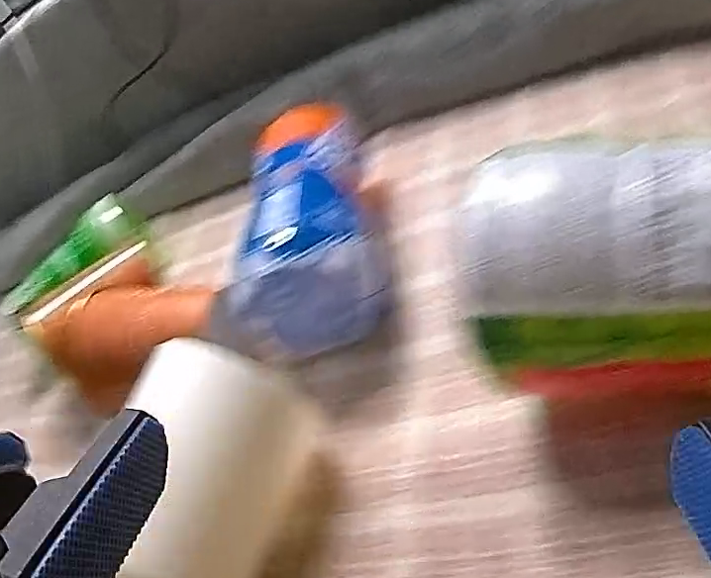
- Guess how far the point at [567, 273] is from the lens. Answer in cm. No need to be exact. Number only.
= 16
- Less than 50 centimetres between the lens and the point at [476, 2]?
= yes
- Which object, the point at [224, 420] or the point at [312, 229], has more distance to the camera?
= point at [312, 229]
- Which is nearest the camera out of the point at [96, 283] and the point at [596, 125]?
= point at [596, 125]
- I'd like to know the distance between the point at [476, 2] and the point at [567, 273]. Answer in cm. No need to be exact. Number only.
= 25
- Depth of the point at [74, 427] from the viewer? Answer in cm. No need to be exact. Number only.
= 37
